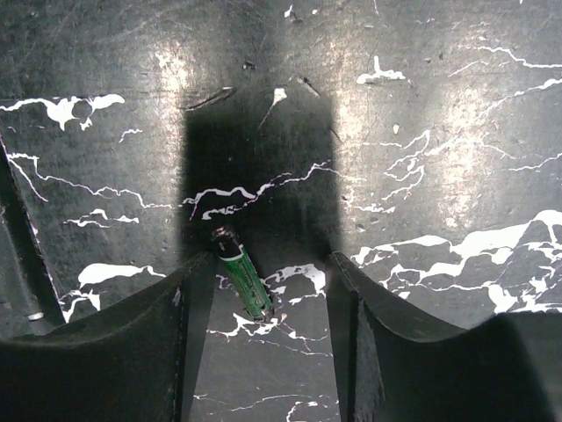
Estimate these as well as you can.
- closer: the surface at (129, 229) or the surface at (418, 24): the surface at (418, 24)
- real distance the surface at (129, 229) to the surface at (29, 294): 5.5cm
- dist the surface at (348, 375) to the surface at (264, 258): 6.8cm
- distance the surface at (377, 53) to the surface at (418, 24): 1.6cm
- the surface at (348, 375) distance from lens: 9.4cm
- nearer to lens (the surface at (29, 294) / the surface at (377, 53)): the surface at (377, 53)
